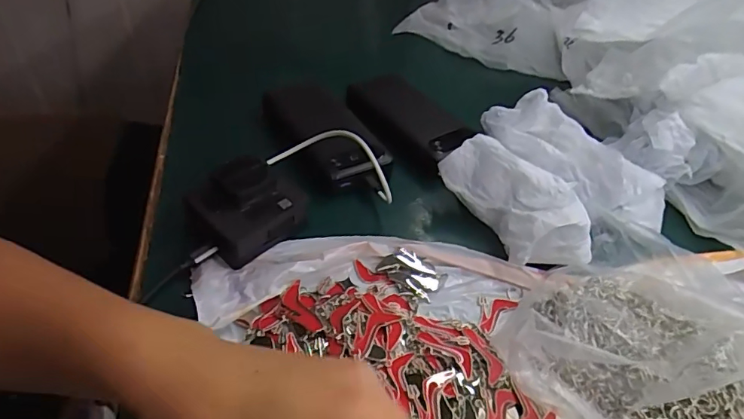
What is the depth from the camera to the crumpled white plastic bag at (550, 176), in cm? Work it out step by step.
Opposite edges: (491, 107), (658, 233)
Real span across the line of sight ≈ 18.7 cm
Span in the image = √((658 − 491)² + (233 − 107)²) = 209 px
Focal length ≈ 500 px
Distance from the camera = focal length × real span / span in the image = 500 × 18.7 / 209 = 44.7 cm
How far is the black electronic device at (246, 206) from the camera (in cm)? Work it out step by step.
Opposite edges: (217, 253), (295, 184)
Real span across the line of sight ≈ 8.4 cm
Span in the image = √((295 − 217)² + (253 − 184)²) = 104 px
Distance from the camera = focal length × real span / span in the image = 500 × 8.4 / 104 = 40.4 cm
